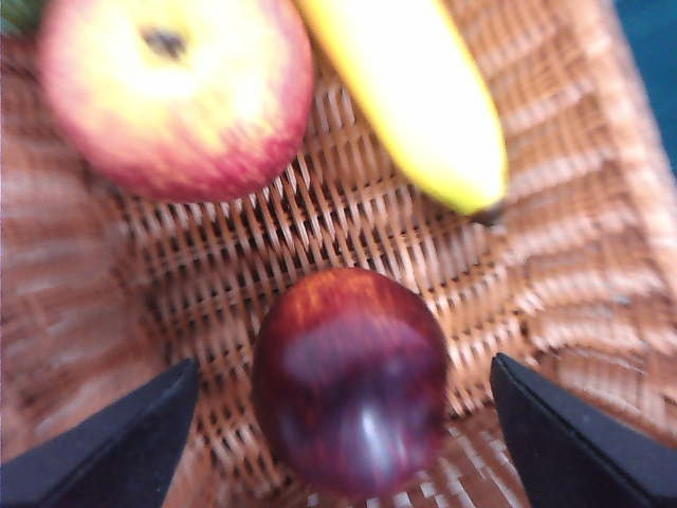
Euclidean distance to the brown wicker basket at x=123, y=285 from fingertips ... 0.091 m
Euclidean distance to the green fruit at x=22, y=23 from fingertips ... 0.142 m
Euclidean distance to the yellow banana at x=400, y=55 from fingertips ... 0.092 m
